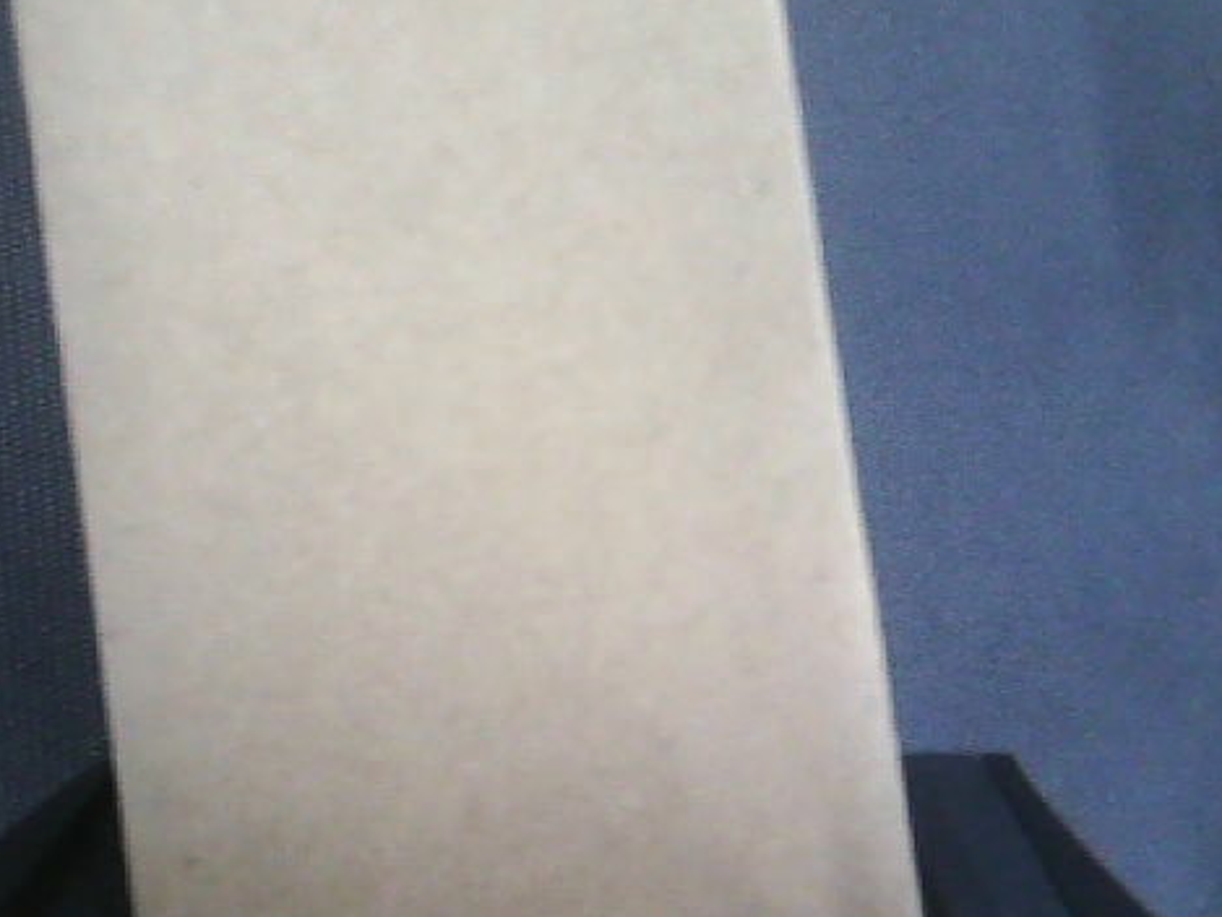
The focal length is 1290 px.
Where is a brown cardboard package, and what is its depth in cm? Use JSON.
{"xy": [506, 767], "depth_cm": 7.8}
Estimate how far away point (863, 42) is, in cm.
32.3
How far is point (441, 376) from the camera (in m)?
0.081
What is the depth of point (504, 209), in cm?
8.2
